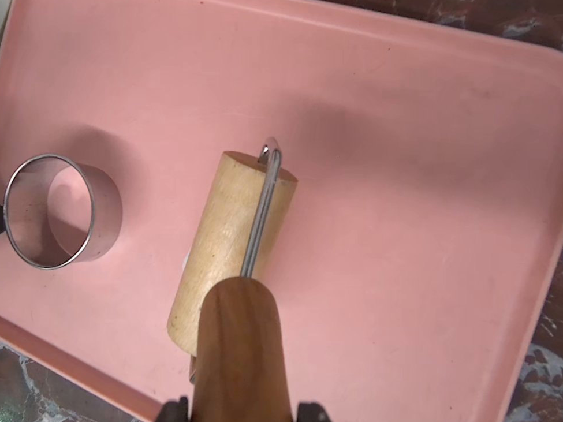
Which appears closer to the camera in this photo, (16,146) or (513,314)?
(513,314)

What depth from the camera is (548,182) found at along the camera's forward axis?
0.226m

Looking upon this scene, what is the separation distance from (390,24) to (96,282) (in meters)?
0.250

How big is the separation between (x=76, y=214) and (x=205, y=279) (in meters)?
0.151

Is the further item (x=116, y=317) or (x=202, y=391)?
(x=116, y=317)

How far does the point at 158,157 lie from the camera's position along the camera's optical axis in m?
0.260

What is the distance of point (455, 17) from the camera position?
234 mm

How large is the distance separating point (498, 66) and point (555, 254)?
9.8 centimetres

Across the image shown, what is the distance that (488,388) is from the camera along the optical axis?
9.10 inches

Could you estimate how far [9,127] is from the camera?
28.0 cm

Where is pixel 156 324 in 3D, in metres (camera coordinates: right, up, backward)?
(-0.087, -0.073, -0.263)

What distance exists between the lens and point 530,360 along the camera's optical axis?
23.2cm

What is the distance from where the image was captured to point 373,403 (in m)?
0.241

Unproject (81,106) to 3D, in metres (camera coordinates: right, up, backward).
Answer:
(-0.148, 0.072, -0.270)

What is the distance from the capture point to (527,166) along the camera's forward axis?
8.93 inches

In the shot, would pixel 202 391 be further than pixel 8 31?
No

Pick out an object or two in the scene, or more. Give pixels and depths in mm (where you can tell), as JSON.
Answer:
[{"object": "pink tray", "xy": [417, 146], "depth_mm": 235}, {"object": "round ring cutter", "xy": [58, 212]}, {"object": "wooden rolling pin", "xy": [226, 236], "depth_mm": 172}]

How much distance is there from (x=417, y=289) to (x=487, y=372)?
0.054 metres
